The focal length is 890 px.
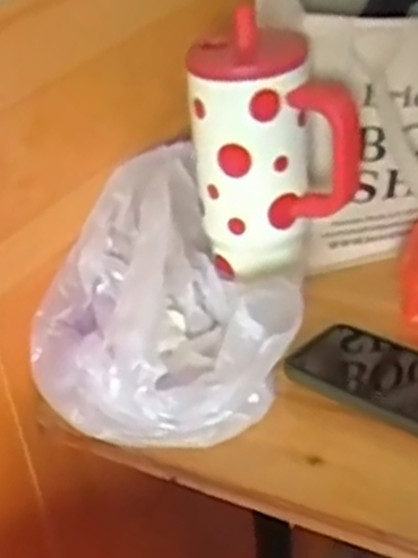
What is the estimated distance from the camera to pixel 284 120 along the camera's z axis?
639 millimetres

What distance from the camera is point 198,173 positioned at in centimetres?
70.2

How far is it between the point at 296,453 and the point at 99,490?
0.26 m

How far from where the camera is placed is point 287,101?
63.3 cm

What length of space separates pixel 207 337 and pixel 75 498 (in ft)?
0.69

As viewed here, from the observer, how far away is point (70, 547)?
0.78m

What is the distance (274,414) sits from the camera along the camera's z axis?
63.6 centimetres

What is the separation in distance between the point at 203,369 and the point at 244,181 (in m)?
0.14

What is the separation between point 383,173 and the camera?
0.73 meters

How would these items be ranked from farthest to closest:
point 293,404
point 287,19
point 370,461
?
point 287,19, point 293,404, point 370,461

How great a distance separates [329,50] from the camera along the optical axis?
67.9 centimetres

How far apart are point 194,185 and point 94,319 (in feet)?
0.45

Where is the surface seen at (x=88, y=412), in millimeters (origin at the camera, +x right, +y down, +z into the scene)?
(-85, 94, 617)

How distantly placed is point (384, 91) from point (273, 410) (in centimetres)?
25.4

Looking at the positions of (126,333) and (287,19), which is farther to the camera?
(287,19)

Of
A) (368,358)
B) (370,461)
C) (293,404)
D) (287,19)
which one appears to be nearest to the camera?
(370,461)

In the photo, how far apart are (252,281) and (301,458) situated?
167mm

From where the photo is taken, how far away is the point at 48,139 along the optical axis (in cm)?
71.7

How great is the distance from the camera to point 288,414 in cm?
63.4

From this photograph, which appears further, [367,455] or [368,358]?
[368,358]

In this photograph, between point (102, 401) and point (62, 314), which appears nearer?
point (102, 401)

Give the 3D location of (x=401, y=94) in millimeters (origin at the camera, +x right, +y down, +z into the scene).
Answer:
(145, -138, 699)

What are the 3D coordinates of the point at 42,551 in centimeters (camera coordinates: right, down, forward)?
(-14.3, 23.4, 73.8)
